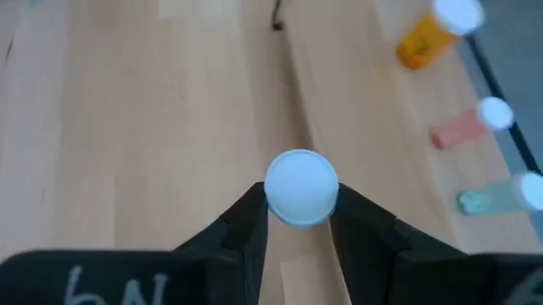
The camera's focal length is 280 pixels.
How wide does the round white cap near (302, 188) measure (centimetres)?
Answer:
A gripper closing on the round white cap near (302, 188) needs an opening of about 2.6 centimetres.
